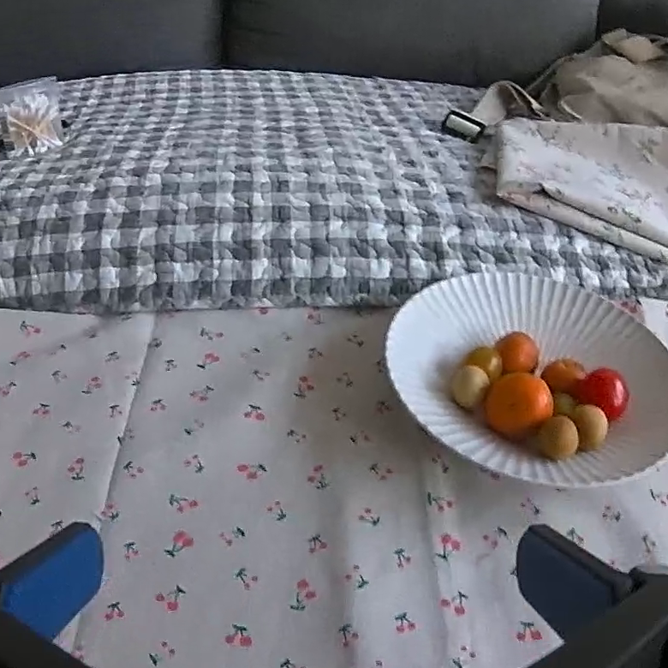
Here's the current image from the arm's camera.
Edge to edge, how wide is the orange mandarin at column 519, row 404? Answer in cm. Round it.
4 centimeters wide.
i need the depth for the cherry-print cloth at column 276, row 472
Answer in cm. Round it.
Somewhere near 39 centimeters.
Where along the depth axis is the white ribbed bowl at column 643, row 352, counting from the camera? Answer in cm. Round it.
It's roughly 42 centimeters from the lens.
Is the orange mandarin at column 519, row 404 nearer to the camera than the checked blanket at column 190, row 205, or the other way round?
Pretty sure it's the orange mandarin.
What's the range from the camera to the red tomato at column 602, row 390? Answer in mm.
384 millimeters, roughly.
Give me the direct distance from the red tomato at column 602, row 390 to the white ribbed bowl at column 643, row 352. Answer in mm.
Around 75 millimeters.
